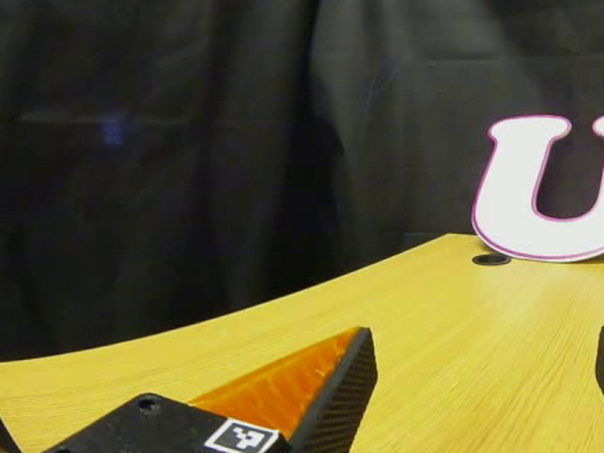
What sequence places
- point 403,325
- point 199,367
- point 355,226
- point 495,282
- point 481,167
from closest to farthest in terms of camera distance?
point 199,367, point 403,325, point 495,282, point 481,167, point 355,226

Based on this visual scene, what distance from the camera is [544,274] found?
0.53 m

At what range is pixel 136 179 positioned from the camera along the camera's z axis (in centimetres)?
73.2

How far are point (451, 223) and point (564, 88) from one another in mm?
389

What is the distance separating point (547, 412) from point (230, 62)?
0.80 meters

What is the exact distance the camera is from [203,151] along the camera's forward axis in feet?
2.62

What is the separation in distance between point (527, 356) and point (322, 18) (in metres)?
0.88

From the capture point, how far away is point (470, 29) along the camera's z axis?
75.4cm

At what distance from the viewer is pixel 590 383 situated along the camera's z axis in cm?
25.5

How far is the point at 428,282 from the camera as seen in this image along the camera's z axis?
0.57 meters

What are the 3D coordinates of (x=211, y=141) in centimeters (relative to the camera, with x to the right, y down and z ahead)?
(-17.5, -16.5, 80.4)

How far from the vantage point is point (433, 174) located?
0.87 meters

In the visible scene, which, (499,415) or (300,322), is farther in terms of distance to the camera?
(300,322)

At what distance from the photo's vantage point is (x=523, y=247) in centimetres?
62.0

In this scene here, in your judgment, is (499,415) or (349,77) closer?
(499,415)

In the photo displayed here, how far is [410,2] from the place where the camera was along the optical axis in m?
0.83

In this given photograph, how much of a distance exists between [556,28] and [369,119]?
43.9 centimetres

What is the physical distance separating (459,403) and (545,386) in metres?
0.07

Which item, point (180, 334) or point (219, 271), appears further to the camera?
point (219, 271)

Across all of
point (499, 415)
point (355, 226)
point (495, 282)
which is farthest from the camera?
point (355, 226)

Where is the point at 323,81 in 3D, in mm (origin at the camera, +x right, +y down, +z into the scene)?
(34, -347, 902)

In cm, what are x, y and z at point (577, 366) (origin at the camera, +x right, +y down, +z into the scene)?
(20.0, 13.9, 28.6)

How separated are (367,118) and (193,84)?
371mm
